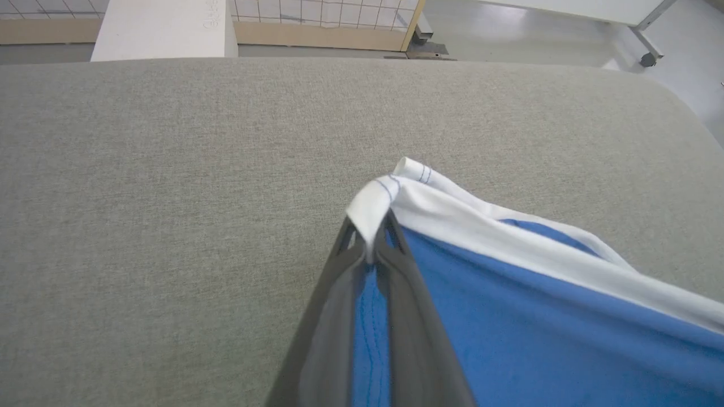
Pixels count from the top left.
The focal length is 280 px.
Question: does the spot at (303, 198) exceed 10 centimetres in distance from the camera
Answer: yes

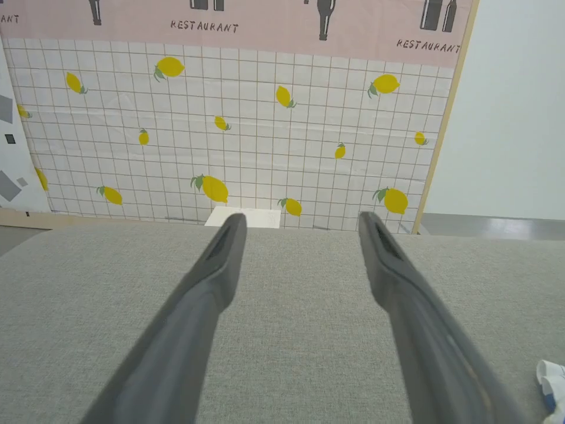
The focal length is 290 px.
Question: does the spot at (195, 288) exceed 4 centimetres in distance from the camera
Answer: yes

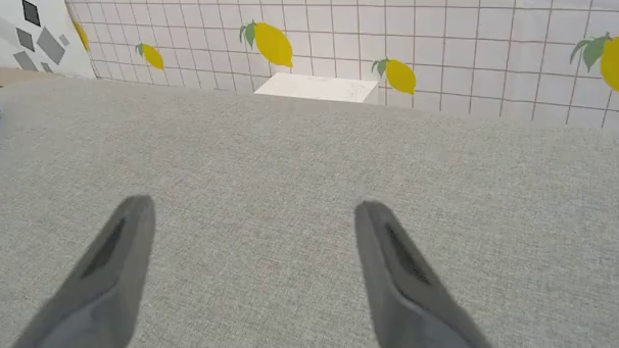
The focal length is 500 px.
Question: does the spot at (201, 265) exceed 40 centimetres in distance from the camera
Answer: no

